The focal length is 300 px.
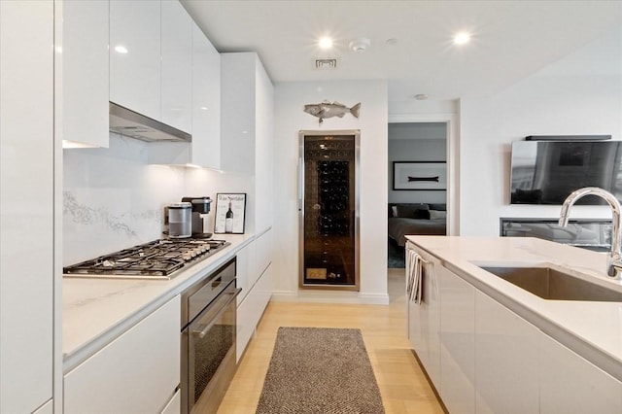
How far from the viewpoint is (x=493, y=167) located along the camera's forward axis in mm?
3988

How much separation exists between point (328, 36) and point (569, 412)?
255 centimetres

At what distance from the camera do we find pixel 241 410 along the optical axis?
1.74 metres

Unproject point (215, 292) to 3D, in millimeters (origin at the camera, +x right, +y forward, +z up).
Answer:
(-505, 1604, -449)

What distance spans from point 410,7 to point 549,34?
1.26 m

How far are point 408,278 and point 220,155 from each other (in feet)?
5.97

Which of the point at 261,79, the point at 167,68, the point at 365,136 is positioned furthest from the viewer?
the point at 365,136

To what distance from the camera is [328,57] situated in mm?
2799

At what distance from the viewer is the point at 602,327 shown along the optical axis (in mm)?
767

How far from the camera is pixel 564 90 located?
3908 millimetres

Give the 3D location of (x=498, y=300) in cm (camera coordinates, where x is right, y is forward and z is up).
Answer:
(69, 112, -34)

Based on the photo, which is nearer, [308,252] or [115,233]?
[115,233]

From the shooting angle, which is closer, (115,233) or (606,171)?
(115,233)

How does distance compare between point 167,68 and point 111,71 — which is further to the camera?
point 167,68

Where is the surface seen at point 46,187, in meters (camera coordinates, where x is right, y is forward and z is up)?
(-0.52, 0.59, 0.04)

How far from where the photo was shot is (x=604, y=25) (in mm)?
2248

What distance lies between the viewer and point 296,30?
2328 mm

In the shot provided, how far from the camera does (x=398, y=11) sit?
206 cm

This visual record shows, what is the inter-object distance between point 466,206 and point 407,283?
2.29 m

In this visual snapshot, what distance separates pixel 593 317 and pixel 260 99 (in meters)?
2.68

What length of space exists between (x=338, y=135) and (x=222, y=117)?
1316 millimetres

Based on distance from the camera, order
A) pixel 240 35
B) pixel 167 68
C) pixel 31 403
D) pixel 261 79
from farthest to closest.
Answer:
pixel 261 79 > pixel 240 35 > pixel 167 68 > pixel 31 403

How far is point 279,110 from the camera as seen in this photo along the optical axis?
11.3 ft
